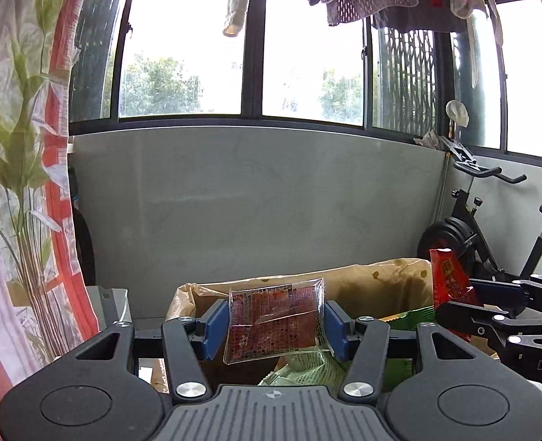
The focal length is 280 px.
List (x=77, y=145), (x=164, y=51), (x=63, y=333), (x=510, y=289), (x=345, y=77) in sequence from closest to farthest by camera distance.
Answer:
(x=510, y=289) → (x=63, y=333) → (x=77, y=145) → (x=164, y=51) → (x=345, y=77)

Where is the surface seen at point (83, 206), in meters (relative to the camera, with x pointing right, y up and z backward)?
(-0.918, 0.083, -1.178)

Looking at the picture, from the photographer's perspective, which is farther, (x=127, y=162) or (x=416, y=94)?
(x=416, y=94)

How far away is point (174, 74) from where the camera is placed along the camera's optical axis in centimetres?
129.6

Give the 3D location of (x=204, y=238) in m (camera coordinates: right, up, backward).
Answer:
(-0.331, -0.086, -1.400)

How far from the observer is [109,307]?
0.95 meters

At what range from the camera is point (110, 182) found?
119.7 centimetres

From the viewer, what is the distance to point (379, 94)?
1675 mm

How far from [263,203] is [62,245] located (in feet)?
3.35

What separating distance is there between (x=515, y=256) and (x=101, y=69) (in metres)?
2.55

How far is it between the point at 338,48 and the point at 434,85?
92.7 centimetres

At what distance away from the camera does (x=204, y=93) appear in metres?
1.37

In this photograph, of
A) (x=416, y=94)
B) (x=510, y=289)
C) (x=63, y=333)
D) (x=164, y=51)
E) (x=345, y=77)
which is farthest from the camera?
(x=416, y=94)

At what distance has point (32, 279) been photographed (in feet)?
1.32

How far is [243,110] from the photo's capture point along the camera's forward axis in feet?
4.76

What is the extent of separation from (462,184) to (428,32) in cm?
138.0

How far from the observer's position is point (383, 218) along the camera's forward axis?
66.55 inches

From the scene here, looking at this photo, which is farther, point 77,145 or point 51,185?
point 77,145

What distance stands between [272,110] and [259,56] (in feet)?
1.08

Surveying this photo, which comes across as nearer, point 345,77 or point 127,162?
point 127,162

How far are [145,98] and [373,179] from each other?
1355 mm

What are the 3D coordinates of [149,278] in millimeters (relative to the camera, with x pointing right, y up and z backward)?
(-632, -295, -1364)

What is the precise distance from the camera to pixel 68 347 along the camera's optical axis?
0.49 metres
